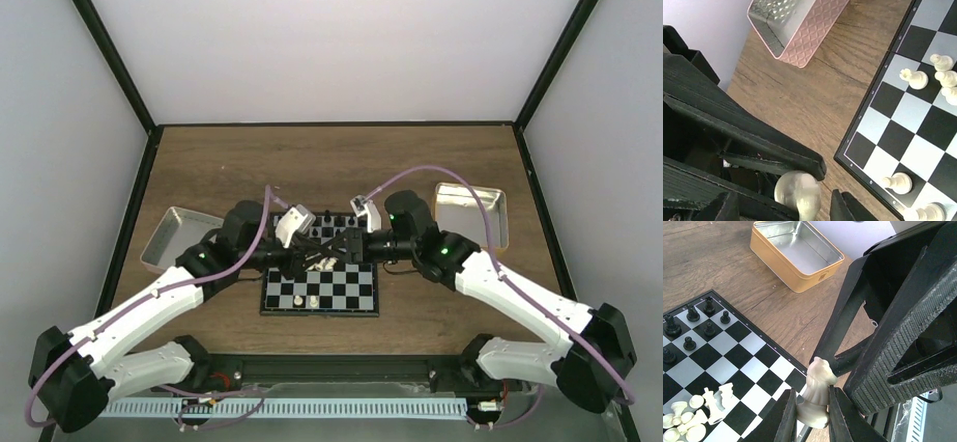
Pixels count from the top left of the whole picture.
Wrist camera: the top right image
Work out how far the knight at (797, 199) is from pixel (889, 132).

22.4 cm

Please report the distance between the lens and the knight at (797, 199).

10.4 cm

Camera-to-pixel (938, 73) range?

25.9 cm

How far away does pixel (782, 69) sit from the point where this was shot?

50.4 cm

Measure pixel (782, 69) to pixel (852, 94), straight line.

16.9 cm

